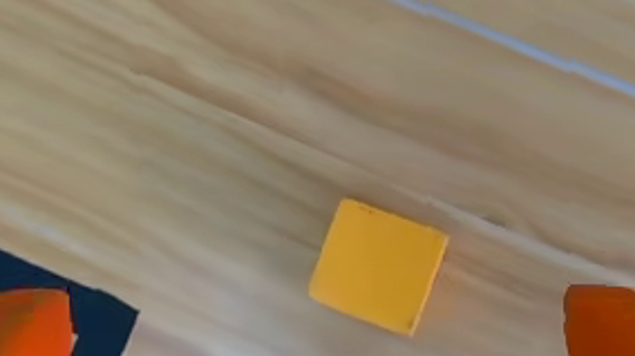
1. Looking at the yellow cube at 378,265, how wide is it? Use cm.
4.1 centimetres.
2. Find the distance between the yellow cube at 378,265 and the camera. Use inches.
12.2 inches.
